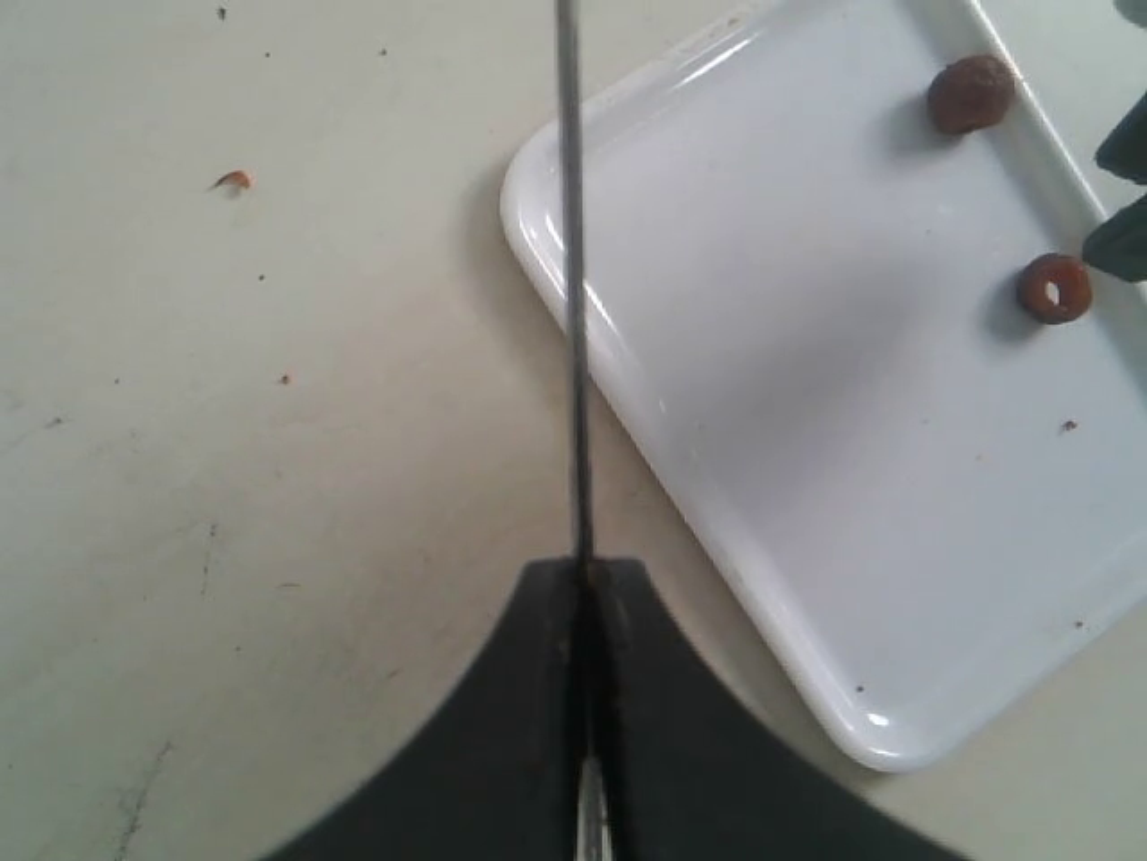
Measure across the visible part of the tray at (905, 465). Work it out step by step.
Physical size ≈ 26.2 cm
Opposite edges: (694, 40), (1069, 655)
Size in the image = √((1069 − 694)² + (655 − 40)²) = 720 px
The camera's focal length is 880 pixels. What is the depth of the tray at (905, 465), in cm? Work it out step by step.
Depth = focal length × physical size ÷ size in the image = 880 × 26.2 ÷ 720 = 32.0 cm
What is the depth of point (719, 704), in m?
0.080
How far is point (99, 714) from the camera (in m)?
0.282
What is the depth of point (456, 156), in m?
0.305
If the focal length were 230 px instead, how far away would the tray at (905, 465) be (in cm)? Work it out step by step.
Depth = focal length × physical size ÷ size in the image = 230 × 26.2 ÷ 720 = 8.4 cm
